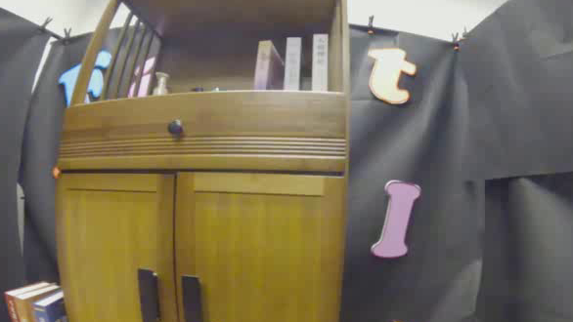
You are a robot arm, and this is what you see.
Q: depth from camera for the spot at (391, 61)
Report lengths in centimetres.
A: 79.7cm
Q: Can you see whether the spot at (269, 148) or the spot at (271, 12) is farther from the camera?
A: the spot at (271, 12)
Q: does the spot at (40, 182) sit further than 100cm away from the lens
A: nope
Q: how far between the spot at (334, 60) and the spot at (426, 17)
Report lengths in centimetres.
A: 64.0cm
